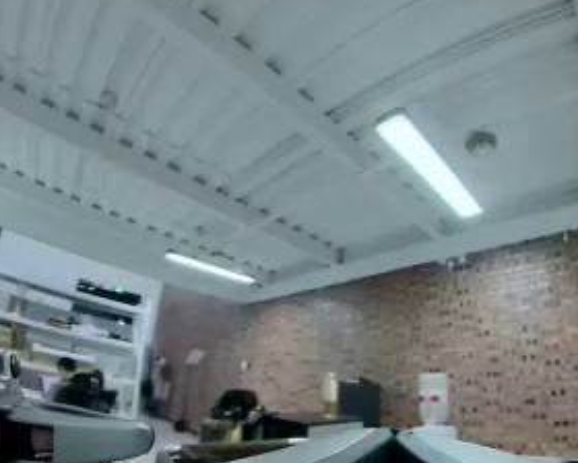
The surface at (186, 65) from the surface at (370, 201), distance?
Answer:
2.45 metres
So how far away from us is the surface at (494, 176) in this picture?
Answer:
2.91 metres
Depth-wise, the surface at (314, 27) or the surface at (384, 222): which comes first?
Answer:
The surface at (314, 27)
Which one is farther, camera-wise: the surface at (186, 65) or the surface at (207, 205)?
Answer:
The surface at (207, 205)
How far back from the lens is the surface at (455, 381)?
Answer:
3.04 metres
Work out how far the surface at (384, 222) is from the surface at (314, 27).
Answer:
2.77 metres
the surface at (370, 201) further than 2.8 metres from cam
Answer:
Yep
